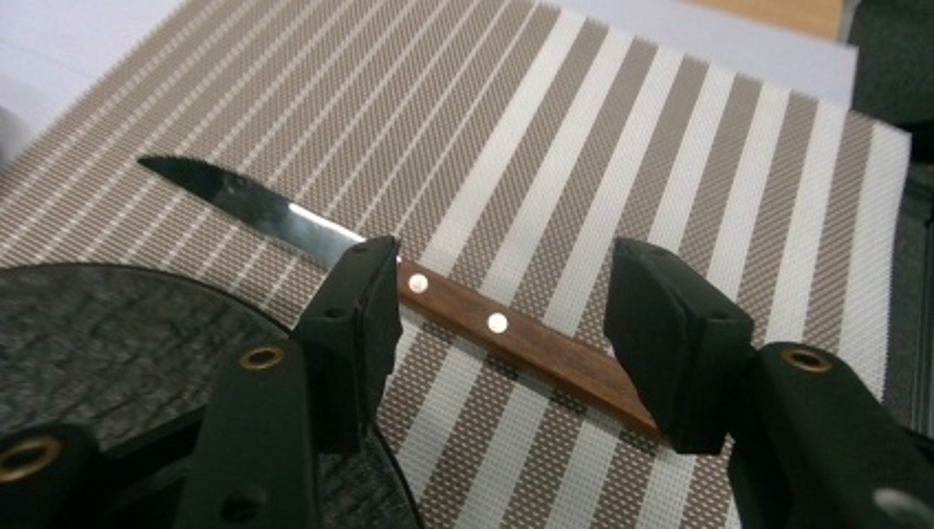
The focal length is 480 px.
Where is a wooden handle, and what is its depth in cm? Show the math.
Location: (584, 373)
Opposite edges: (523, 367), (544, 326)
Span in the image = √((544 − 523)² + (367 − 326)²) = 46 px
Real span ≈ 1.4 cm
Depth = focal length × real span / span in the image = 480 × 1.4 / 46 = 14.6 cm
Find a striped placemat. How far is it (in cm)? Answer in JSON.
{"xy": [481, 126], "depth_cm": 18.3}
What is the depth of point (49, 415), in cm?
12.6
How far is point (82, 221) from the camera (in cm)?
16.3
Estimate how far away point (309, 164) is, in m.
0.17
